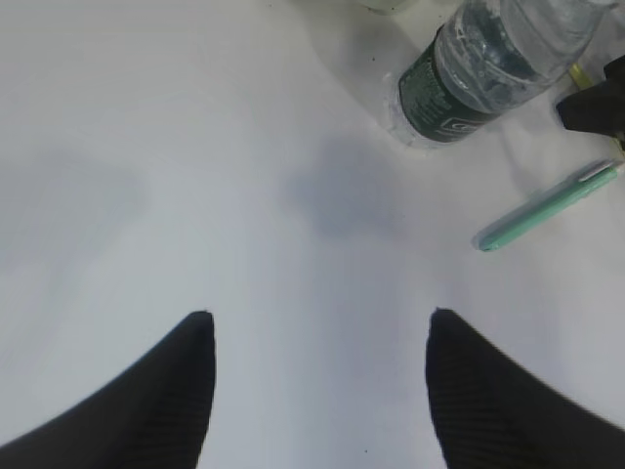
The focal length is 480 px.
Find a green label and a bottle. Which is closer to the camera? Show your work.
Green label: at (433, 109), depth ≈ 27.6 cm
Bottle: at (500, 51), depth ≈ 22.2 cm
Depths: 22.2 < 27.6
Answer: bottle
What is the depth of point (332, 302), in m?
0.310
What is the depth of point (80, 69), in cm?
30.1
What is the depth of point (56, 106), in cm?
29.5
